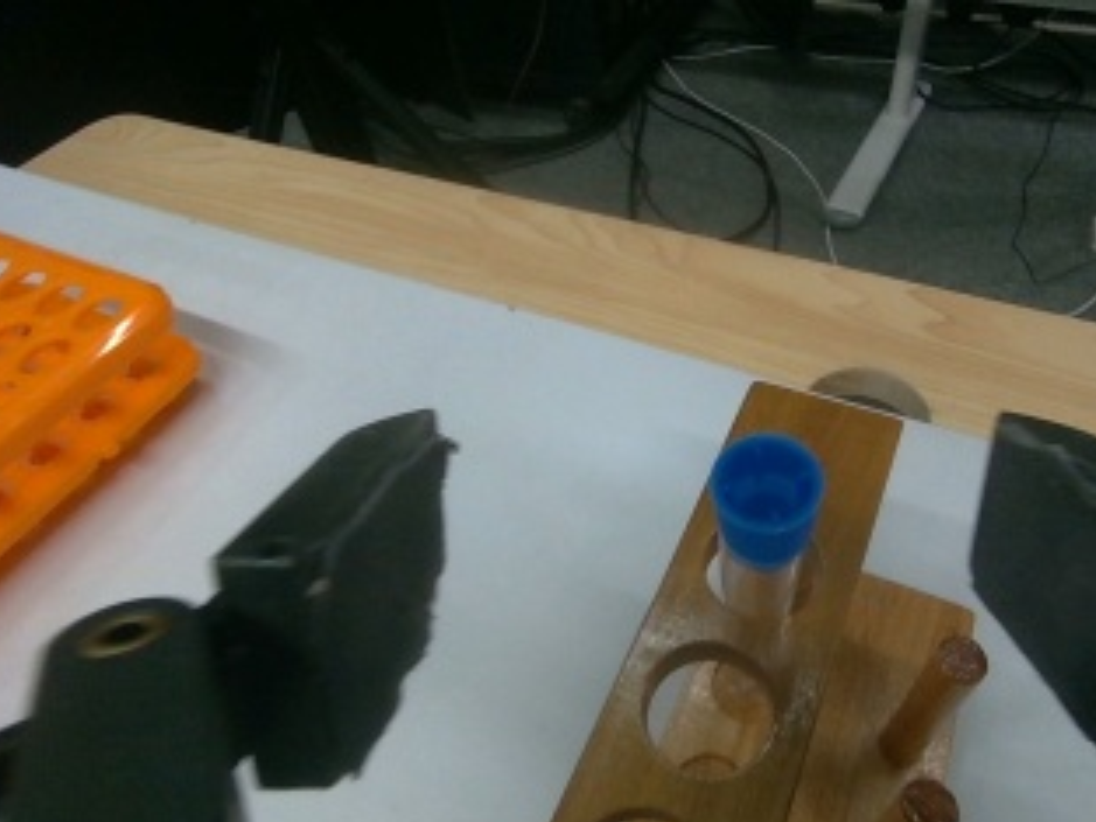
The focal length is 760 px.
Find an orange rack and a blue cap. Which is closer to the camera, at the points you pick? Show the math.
Orange rack: pixel (43, 358), depth ≈ 26.7 cm
Blue cap: pixel (765, 473), depth ≈ 11.4 cm
Comparison: 11.4 < 26.7
Closer to the camera: blue cap
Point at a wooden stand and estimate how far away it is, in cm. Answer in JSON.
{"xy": [761, 764], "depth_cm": 12.4}
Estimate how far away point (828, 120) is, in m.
1.594
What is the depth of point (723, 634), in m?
0.138
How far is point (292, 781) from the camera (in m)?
0.068
